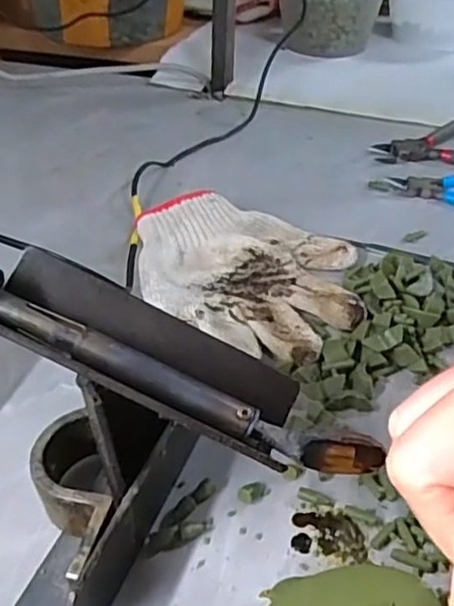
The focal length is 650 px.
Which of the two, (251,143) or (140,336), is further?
(251,143)

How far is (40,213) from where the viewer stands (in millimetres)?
554

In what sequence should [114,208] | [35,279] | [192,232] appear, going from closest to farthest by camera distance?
[35,279]
[192,232]
[114,208]

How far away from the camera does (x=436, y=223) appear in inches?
20.73

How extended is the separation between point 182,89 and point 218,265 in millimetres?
388

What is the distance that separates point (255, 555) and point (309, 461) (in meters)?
0.062

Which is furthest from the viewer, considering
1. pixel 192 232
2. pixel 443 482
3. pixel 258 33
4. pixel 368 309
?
pixel 258 33

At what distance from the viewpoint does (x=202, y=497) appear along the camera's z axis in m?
0.314

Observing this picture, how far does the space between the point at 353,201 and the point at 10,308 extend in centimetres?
37.0

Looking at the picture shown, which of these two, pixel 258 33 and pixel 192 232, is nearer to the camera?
pixel 192 232

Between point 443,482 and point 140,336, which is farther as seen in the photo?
point 140,336

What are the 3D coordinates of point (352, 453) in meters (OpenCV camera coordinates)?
(0.053, 0.063, 0.267)

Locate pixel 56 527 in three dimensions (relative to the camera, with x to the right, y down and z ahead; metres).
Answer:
(-0.081, 0.107, 0.304)

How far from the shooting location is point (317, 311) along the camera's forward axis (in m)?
0.419

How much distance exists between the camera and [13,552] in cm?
29.9

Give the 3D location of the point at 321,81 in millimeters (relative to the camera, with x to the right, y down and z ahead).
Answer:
(110, -256, 761)

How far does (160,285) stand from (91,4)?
0.526 meters

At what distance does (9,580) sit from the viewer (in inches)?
11.28

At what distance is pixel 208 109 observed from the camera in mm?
734

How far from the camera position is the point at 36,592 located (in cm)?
28.1

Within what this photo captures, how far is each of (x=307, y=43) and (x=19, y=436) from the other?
623 mm

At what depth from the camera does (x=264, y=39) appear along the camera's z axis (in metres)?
0.863

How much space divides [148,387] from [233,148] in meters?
0.431
